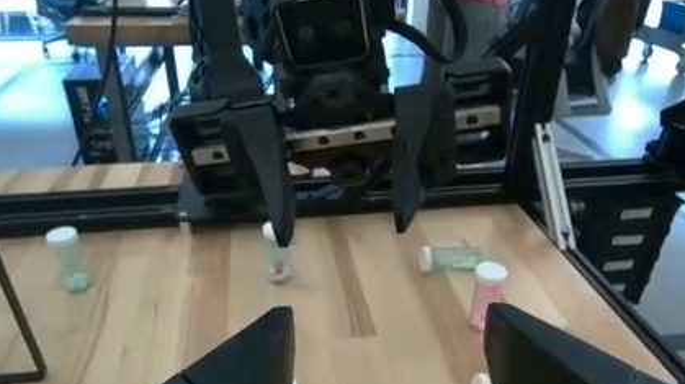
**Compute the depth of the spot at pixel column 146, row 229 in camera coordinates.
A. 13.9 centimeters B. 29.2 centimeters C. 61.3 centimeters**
C

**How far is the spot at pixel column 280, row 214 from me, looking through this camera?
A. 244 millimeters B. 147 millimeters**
A

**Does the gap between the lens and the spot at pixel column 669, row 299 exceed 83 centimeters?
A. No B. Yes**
B

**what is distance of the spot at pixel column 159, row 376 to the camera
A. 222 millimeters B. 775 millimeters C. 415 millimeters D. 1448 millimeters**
C

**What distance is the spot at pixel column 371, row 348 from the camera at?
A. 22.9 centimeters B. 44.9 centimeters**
B

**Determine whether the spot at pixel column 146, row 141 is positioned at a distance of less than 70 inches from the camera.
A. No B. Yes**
A

